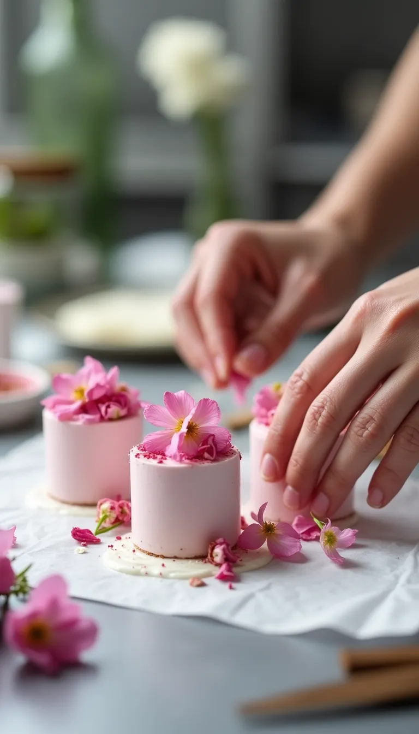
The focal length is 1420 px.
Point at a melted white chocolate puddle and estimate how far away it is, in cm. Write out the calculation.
Pixel: (173, 564)
Endpoints: (104, 560), (267, 564)
Size in pixels = sqrt((267 - 104)^2 + (564 - 560)^2) = 163 px
Real size ≈ 8.4 cm
Distance from the camera = focal length * real size / size in pixels = 1420 * 8.4 / 163 = 73.2 cm
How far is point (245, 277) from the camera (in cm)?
97.1
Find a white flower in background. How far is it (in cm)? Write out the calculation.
Pixel: (191, 67)
Endpoints: (146, 35), (237, 98)
Size in pixels = sqrt((237 - 146)^2 + (98 - 35)^2) = 111 px
Real size ≈ 10.2 cm
Distance from the camera = focal length * real size / size in pixels = 1420 * 10.2 / 111 = 130.5 cm
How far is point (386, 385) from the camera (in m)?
0.74
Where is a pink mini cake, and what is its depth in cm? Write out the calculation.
Pixel: (184, 480)
Endpoints: (181, 556), (189, 395)
Size in pixels = sqrt((189 - 181)^2 + (556 - 395)^2) = 161 px
Real size ≈ 8.3 cm
Distance from the camera = focal length * real size / size in pixels = 1420 * 8.3 / 161 = 73.2 cm
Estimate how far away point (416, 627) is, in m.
0.68
